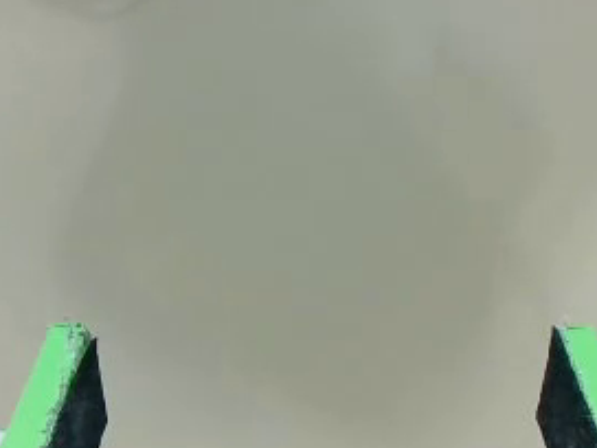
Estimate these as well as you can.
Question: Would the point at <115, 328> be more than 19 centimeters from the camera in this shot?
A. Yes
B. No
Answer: A

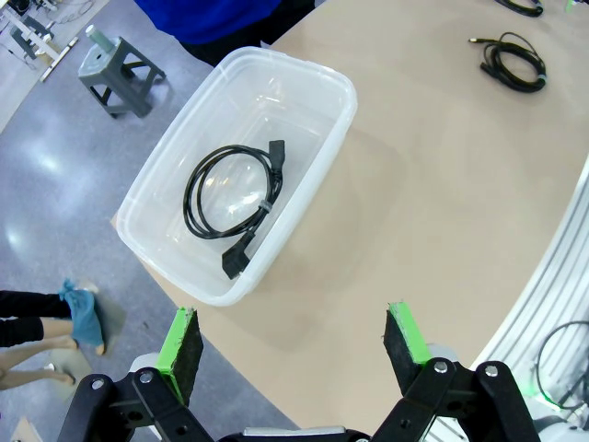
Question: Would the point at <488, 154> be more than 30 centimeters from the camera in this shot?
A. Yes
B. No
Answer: A

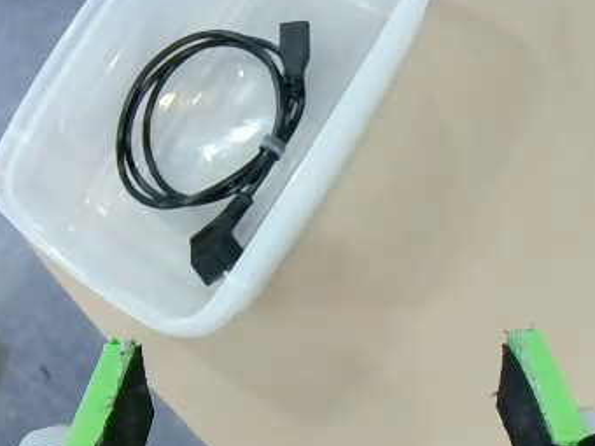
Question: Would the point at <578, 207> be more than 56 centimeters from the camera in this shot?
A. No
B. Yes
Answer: A

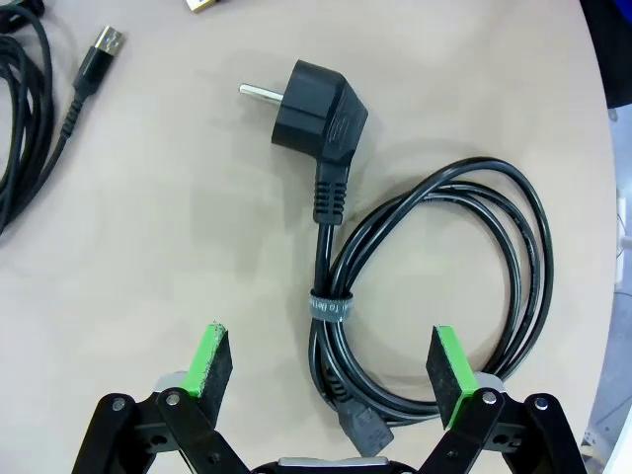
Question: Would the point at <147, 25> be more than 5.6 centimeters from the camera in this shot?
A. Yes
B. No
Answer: A

